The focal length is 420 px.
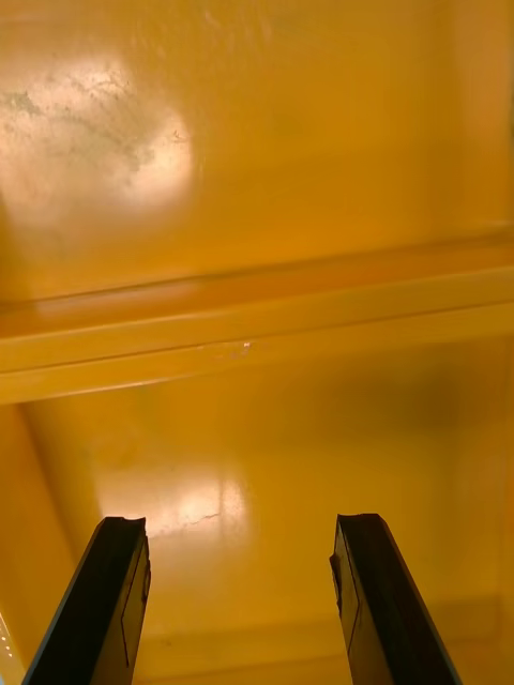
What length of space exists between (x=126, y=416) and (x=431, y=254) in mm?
201

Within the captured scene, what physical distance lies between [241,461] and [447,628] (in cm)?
21.3

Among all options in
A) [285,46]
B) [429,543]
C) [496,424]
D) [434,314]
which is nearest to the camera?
[434,314]

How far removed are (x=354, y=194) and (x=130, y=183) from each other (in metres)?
0.121

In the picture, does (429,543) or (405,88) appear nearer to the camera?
(405,88)

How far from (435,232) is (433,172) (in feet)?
0.104

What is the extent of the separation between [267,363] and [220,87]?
0.142 metres

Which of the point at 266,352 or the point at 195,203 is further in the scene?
the point at 195,203

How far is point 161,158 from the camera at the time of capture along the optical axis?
0.221m

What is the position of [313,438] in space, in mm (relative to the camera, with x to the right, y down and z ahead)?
(42, 68, 268)

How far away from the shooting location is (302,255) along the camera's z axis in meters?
0.235

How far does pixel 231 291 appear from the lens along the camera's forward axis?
20.4 centimetres

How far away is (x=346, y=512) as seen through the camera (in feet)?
0.930

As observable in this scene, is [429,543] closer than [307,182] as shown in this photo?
No

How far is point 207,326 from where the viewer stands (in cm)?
18.0

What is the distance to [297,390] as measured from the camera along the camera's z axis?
0.848ft

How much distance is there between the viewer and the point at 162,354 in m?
0.183

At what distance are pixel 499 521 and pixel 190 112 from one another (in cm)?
32.5

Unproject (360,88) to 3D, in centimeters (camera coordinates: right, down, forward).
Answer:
(5.8, -12.4, 21.2)

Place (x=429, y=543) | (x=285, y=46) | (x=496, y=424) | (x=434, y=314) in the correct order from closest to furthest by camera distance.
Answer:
(x=434, y=314) < (x=285, y=46) < (x=496, y=424) < (x=429, y=543)

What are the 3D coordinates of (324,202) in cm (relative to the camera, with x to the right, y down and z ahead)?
(4.2, -7.0, 22.8)

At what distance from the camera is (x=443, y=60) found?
0.208 meters

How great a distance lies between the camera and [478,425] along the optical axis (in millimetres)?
266
